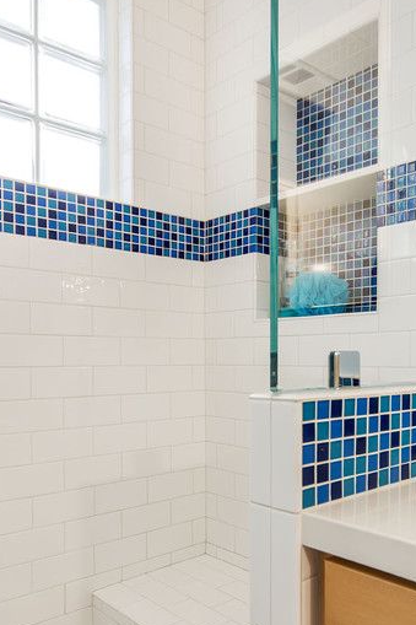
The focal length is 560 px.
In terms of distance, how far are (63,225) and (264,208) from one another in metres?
0.67

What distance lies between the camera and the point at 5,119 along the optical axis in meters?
1.94

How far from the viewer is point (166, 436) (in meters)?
2.02

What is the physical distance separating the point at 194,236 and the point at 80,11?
2.76 ft

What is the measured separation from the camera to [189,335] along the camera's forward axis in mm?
2141

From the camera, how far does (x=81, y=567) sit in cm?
173

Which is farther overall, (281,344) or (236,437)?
(236,437)

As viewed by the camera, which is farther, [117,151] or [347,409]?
[117,151]

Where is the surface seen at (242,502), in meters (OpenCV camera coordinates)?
(0.13, 0.70, 1.95)

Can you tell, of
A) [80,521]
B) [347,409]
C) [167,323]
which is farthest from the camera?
[167,323]

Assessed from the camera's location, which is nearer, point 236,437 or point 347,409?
point 347,409

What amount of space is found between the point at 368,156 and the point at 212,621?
129 cm

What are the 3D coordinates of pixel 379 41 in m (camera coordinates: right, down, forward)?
(0.33, -0.50, 1.12)

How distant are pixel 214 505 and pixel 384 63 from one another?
1.57 meters

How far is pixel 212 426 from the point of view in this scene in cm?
211

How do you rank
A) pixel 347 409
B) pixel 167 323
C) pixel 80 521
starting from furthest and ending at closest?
1. pixel 167 323
2. pixel 80 521
3. pixel 347 409

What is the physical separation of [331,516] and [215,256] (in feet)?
5.21

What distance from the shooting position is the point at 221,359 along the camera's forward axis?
210 centimetres

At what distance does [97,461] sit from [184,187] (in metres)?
1.07

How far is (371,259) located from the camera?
1.00 meters

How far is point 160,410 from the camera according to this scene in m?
2.02

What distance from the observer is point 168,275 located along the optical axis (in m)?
2.10

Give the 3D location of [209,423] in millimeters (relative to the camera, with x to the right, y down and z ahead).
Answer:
(7, 436, 2133)
